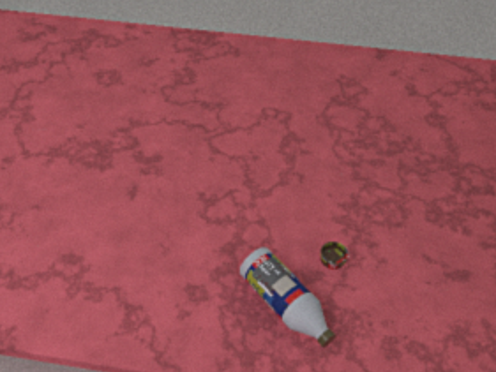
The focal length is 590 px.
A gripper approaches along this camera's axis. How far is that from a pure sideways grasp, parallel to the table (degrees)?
48

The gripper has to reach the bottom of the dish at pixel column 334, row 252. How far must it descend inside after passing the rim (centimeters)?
1.6

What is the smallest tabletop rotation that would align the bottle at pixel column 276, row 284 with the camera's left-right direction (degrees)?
51

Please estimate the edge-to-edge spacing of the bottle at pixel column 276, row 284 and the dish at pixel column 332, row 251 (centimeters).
8.2

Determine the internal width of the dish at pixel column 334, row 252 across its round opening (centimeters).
4.7

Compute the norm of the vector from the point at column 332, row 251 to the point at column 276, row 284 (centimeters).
17.8

